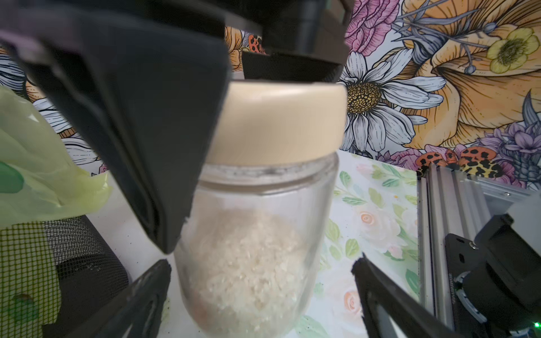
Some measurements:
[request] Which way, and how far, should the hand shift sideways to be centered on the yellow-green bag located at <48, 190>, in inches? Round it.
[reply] 7 left
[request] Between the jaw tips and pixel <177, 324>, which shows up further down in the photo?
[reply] pixel <177, 324>
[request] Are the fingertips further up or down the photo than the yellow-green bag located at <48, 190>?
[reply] down
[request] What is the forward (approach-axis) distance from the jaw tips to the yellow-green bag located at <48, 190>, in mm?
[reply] 59
